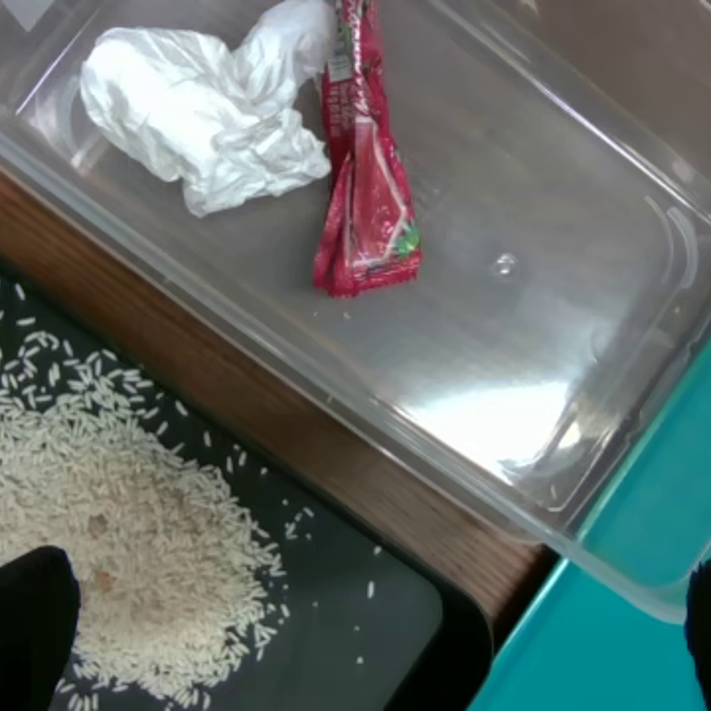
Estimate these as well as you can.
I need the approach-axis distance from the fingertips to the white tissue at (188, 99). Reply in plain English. Roughly 16.6 cm ahead of the tips.
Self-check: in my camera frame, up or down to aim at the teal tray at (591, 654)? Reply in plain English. Nudge it down.
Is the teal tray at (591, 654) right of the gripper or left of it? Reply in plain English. Right, I think.
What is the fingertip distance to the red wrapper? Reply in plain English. It's 17.1 cm.
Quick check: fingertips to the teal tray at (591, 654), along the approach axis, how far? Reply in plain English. 13.0 cm along the approach axis.
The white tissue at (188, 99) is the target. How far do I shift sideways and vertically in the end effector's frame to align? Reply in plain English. Shift 6.8 cm left and 5.5 cm up.
